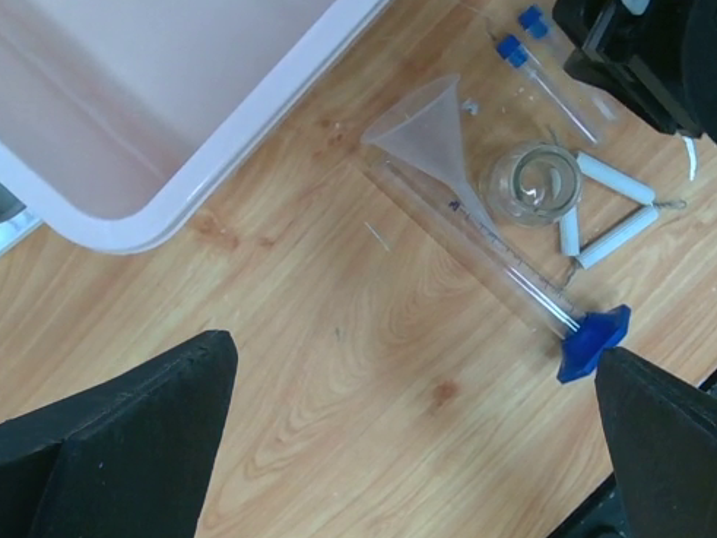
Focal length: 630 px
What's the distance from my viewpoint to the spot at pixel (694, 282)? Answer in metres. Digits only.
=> 0.372
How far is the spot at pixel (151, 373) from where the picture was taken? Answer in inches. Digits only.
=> 4.6
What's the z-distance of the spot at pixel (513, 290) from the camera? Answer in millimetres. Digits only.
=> 376
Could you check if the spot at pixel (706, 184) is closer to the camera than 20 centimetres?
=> No.
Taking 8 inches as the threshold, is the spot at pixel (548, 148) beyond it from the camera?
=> Yes.
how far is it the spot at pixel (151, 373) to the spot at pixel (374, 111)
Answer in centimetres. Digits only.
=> 28.3
